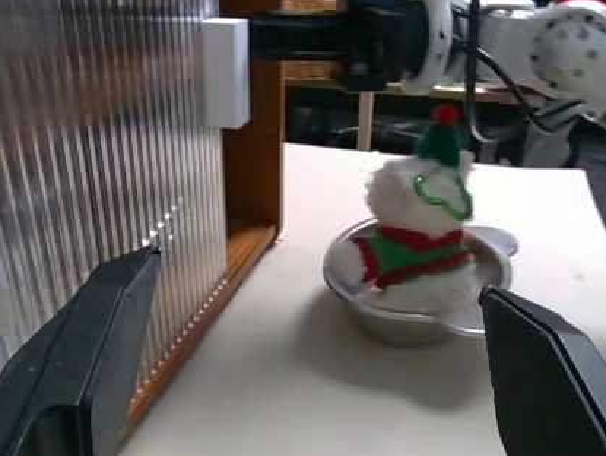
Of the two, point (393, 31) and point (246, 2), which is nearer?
point (393, 31)

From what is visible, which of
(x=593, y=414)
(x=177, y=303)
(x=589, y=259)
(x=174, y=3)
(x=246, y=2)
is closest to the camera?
(x=593, y=414)

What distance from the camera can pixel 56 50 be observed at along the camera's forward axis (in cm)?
20.0

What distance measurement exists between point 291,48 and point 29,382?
0.972 feet

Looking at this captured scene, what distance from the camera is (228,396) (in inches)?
12.53

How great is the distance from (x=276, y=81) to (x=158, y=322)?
0.667 ft

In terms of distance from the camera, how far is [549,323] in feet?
0.287

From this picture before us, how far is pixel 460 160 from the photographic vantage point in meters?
0.355

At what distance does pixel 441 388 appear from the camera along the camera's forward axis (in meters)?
0.330

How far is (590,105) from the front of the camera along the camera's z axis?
13.78 inches

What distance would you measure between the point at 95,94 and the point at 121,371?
16.9cm

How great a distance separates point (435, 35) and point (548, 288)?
20.6 centimetres

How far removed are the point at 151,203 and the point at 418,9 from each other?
18.9 cm

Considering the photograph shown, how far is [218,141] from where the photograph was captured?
1.096ft

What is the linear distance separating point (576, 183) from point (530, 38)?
0.310 meters

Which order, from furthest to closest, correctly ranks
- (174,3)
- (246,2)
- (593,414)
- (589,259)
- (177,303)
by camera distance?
(589,259)
(246,2)
(177,303)
(174,3)
(593,414)

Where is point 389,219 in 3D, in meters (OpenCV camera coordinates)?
(0.054, -0.005, 0.362)

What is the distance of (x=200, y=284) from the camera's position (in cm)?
34.6

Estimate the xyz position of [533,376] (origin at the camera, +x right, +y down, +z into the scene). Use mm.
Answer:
(35, 22, 87)

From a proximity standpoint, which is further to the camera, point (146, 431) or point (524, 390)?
point (146, 431)

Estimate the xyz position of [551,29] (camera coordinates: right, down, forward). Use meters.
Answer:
(0.145, -0.116, 0.342)

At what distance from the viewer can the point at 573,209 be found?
551mm

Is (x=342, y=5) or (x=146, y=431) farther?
(x=342, y=5)
